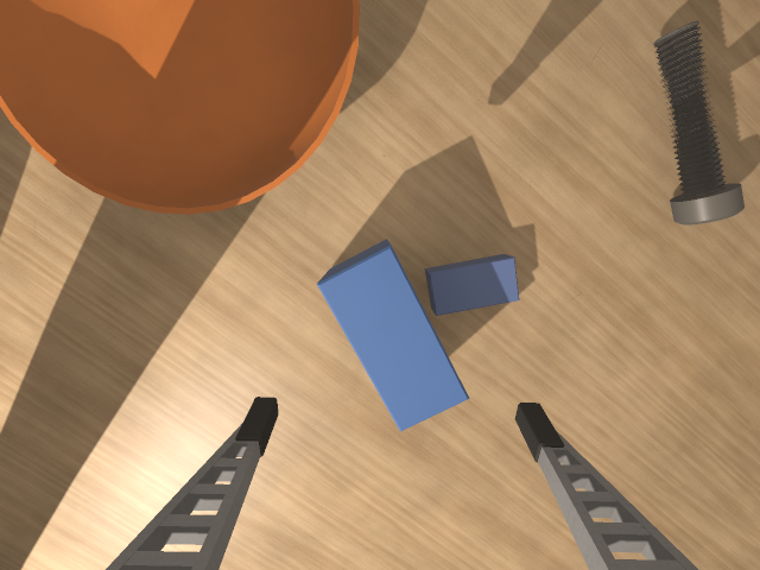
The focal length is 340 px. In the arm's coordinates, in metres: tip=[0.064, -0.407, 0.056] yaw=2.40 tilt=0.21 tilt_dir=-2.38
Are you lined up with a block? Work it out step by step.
Block: pixel (392, 335)
Where the gripper would land: (389, 345)
Offset right in the picture ≈ 0.001 m
Offset up in the picture ≈ 0.005 m
Picture right, in the arm's axes = (cos(yaw), sin(yaw)) = (cos(2.40), sin(2.40)) = (-0.737, 0.675)
Picture up, in the arm's axes = (-sin(yaw), cos(yaw)) = (-0.675, -0.737)
Move = offset right * picture right + offset up * picture up = 0.001 * (-0.737, 0.675) + 0.005 * (-0.675, -0.737) = (-0.004, -0.003) m
New position = tip + move = (0.064, -0.407) + (-0.004, -0.003) = (0.060, -0.410) m
Length of the move = sqrt((-0.004)^2 + (-0.003)^2) = 0.005 m
Lined up (within 0.02 m)? 0.005 < 0.02, so yes
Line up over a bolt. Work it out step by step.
Bolt: pixel (695, 133)
Where the gripper would land: (389, 345)
Offset right in the picture ≈ 0.167 m
Offset up in the picture ≈ 0.115 m
Picture right, in the arm's axes = (cos(yaw), sin(yaw)) = (cos(2.40), sin(2.40)) = (-0.737, 0.675)
Picture up, in the arm's axes = (-sin(yaw), cos(yaw)) = (-0.675, -0.737)
Move = offset right * picture right + offset up * picture up = 0.167 * (-0.737, 0.675) + 0.115 * (-0.675, -0.737) = (-0.201, 0.028) m
New position = tip + move = (0.064, -0.407) + (-0.201, 0.028) = (-0.137, -0.379) m
Length of the move = sqrt((-0.201)^2 + 0.028^2) = 0.203 m
Lined up before moving (within 0.02 m)? 0.203 >= 0.02, so no
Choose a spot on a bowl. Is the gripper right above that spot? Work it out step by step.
Bowl: pixel (176, 93)
Where the gripper would land: (389, 345)
Offset right in the picture ≈ -0.126 m
Offset up in the picture ≈ 0.132 m
Picture right, in the arm's axes = (cos(yaw), sin(yaw)) = (cos(2.40), sin(2.40)) = (-0.737, 0.675)
Picture up, in the arm's axes = (-sin(yaw), cos(yaw)) = (-0.675, -0.737)
Move = offset right * picture right + offset up * picture up = -0.126 * (-0.737, 0.675) + 0.132 * (-0.675, -0.737) = (0.004, -0.182) m
New position = tip + move = (0.064, -0.407) + (0.004, -0.182) = (0.068, -0.589) m
Length of the move = sqrt(0.004^2 + (-0.182)^2) = 0.182 m
Lined up (within 0.02 m)? 0.182 >= 0.02, so no
